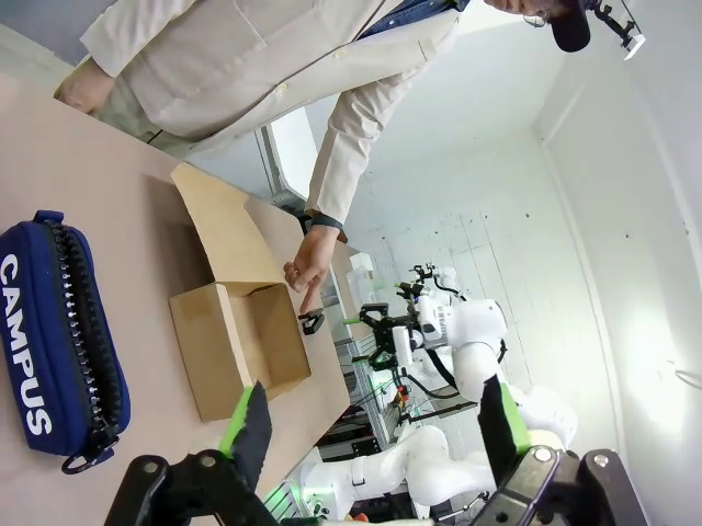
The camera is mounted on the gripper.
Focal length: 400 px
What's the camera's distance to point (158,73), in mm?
It's about 537 mm away.
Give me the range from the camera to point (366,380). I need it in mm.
Roughly 1948 mm.
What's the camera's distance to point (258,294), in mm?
749 mm, roughly.
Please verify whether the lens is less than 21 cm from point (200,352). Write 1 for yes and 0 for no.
0
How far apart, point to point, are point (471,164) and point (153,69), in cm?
Around 310.6 cm.
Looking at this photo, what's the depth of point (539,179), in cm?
About 316.1 cm from the camera.
